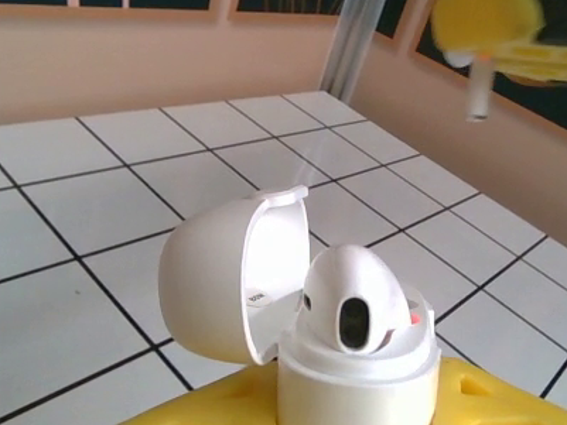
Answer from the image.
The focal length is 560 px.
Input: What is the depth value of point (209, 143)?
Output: 627 mm
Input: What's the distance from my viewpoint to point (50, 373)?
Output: 345 mm
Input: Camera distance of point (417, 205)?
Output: 639 mm
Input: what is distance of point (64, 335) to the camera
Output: 370 mm
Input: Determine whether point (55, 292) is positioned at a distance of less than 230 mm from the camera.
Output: nope
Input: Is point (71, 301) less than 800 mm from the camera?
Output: yep
